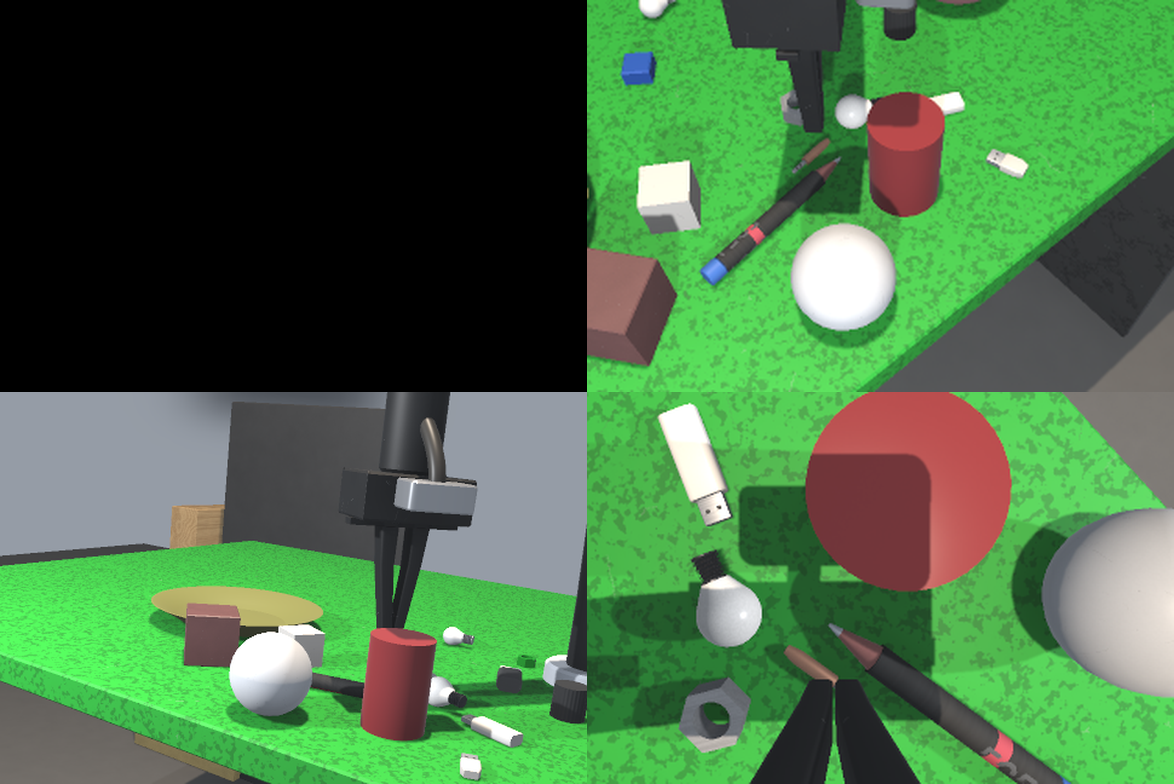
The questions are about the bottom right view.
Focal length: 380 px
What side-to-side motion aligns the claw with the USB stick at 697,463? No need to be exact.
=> 2 in to the left
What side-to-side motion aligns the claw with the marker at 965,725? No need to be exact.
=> 2 in to the right
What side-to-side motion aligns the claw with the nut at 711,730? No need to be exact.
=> 2 in to the left
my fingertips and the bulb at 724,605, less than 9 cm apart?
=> Yep
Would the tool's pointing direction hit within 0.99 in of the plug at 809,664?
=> Yep
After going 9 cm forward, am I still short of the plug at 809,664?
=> Nope
